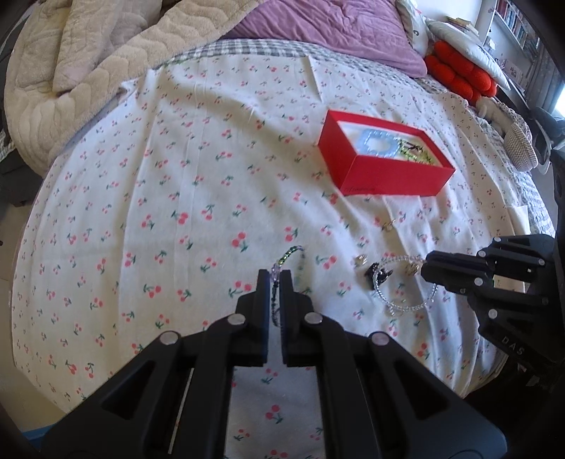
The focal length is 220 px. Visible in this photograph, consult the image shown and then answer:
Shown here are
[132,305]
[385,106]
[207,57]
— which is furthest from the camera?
[385,106]

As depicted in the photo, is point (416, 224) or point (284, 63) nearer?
point (416, 224)

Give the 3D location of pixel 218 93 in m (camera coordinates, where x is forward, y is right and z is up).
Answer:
(0.278, -0.082, 0.194)

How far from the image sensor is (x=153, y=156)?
24.0 cm

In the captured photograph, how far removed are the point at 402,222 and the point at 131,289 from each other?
0.972ft

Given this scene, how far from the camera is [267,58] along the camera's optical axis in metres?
0.338

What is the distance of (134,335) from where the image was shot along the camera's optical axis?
14.0 centimetres

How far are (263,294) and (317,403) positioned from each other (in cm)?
12.0

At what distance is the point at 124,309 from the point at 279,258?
15.1cm

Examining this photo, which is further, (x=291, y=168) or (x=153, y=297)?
(x=291, y=168)

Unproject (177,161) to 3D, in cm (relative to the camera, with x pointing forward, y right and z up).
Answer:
(23.4, -11.4, 7.3)

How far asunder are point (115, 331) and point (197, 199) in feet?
0.513

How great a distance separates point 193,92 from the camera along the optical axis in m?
0.286

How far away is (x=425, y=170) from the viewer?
0.211 m

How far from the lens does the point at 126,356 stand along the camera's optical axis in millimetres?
129

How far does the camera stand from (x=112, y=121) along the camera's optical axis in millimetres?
276

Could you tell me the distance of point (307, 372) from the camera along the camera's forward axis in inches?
5.48

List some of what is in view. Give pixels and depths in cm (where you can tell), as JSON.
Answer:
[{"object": "blue bead bracelet", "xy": [380, 142]}, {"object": "red box", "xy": [392, 173], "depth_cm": 21.1}, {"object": "purple pillow", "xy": [328, 31]}, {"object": "green beaded bracelet", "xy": [292, 252]}, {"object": "beige quilt", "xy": [88, 71]}, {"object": "clear crystal bracelet", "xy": [409, 307]}]
